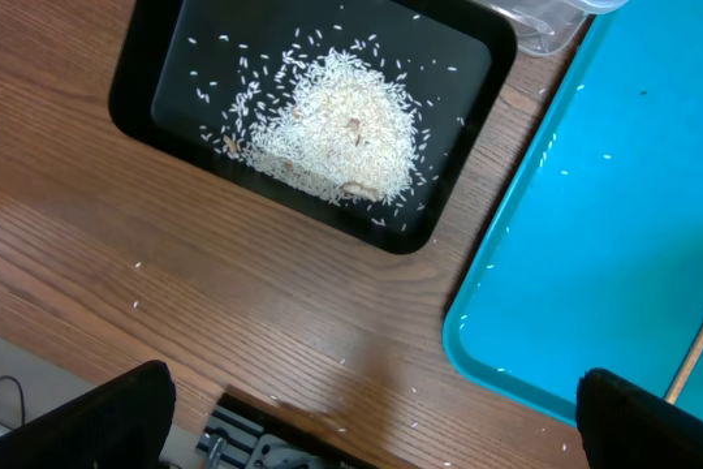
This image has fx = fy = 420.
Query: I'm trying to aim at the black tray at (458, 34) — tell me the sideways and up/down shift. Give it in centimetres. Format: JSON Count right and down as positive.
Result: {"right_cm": 6.2, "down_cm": -6.9}
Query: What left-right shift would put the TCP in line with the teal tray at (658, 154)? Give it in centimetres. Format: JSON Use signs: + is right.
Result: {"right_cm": 22.2}
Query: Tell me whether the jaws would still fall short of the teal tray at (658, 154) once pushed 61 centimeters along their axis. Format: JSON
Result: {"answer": false}
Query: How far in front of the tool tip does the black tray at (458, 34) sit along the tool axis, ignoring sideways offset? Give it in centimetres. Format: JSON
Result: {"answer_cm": 29.0}
